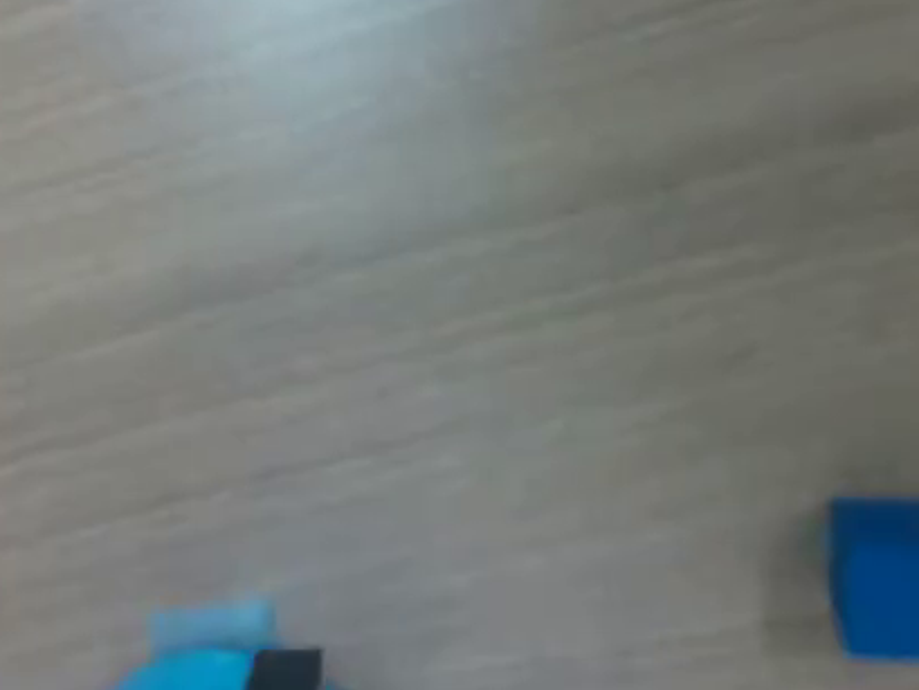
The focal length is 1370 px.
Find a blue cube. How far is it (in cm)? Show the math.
Location: (899, 565)
Edge pixels: (901, 500), (901, 659)
Apparent size = 659 - 500 = 159 px
Actual size ≈ 3.5 cm
Depth = focal length * actual size / apparent size = 1370 * 3.5 / 159 = 30.2 cm
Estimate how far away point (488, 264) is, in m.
0.32
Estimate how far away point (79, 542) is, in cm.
34.9
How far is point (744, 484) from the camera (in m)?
0.32
